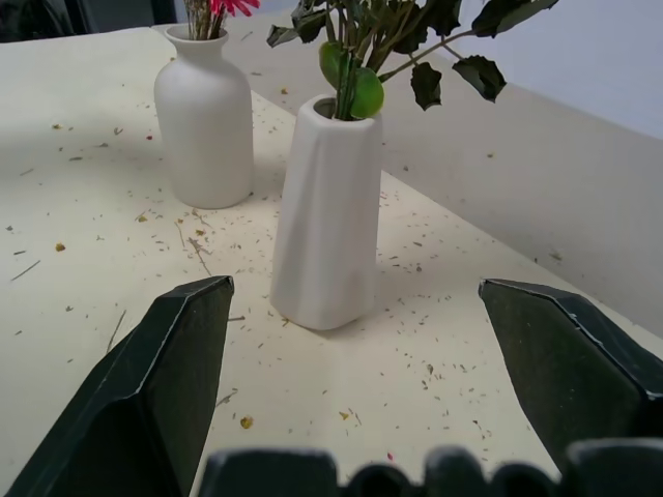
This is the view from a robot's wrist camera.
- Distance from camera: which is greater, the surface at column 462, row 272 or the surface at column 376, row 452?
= surface at column 462, row 272
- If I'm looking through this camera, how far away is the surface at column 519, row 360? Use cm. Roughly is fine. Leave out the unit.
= 9
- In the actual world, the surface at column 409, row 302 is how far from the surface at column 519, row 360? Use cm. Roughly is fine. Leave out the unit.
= 22
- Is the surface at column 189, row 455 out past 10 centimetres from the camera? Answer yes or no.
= no
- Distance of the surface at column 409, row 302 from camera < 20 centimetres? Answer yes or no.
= no
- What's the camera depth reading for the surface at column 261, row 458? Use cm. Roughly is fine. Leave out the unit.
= 5
